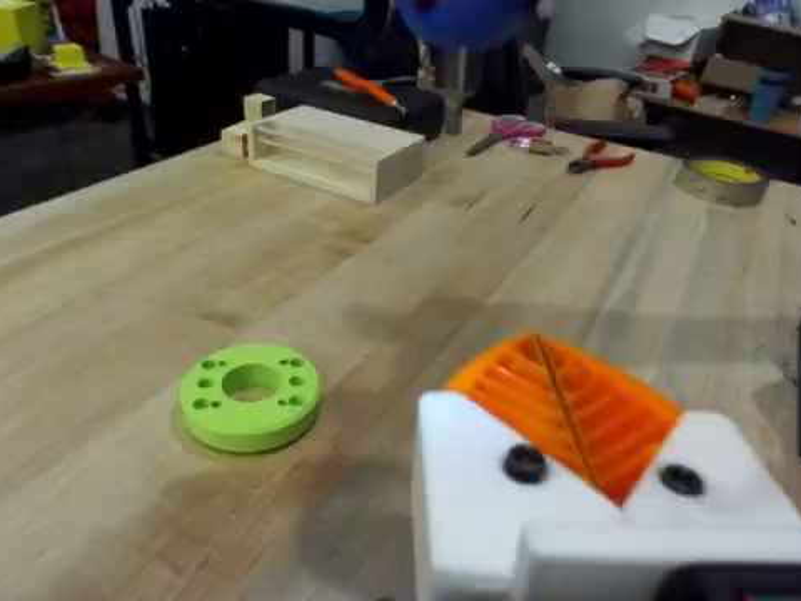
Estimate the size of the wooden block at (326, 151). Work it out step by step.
Real size ≈ 21.4 cm
Edge pixels: (249, 131), (418, 175)
Apparent size = √((418 − 249)² + (175 − 131)²) = 175 px
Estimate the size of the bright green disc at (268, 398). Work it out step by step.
Real size ≈ 8.5 cm
Edge pixels: (179, 398), (319, 398)
Apparent size = 319 − 179 = 140 px
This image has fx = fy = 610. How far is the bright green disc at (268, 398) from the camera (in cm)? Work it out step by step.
Depth = focal length × real size / apparent size = 610 × 8.5 / 140 = 37.0 cm
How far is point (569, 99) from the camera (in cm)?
152.1
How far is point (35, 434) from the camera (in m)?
0.366
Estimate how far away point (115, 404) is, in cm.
39.1
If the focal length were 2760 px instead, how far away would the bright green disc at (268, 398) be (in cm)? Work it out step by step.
Depth = focal length × real size / apparent size = 2760 × 8.5 / 140 = 167.6 cm
